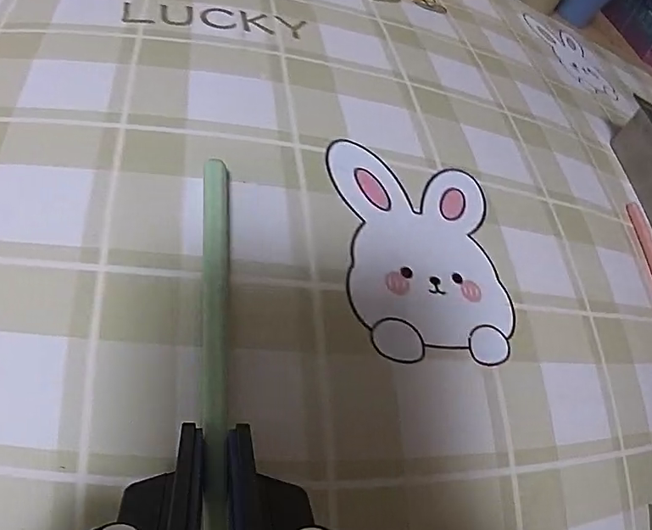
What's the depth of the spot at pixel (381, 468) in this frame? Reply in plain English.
In this image, the depth of the spot at pixel (381, 468) is roughly 140 millimeters.
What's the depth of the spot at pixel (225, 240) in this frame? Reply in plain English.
In this image, the depth of the spot at pixel (225, 240) is roughly 161 millimeters.
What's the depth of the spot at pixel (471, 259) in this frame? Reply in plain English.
In this image, the depth of the spot at pixel (471, 259) is roughly 198 millimeters.
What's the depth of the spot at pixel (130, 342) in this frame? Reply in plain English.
In this image, the depth of the spot at pixel (130, 342) is roughly 134 millimeters.
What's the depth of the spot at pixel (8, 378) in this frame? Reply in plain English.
In this image, the depth of the spot at pixel (8, 378) is roughly 115 millimeters.
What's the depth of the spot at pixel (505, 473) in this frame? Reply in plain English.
In this image, the depth of the spot at pixel (505, 473) is roughly 154 millimeters.
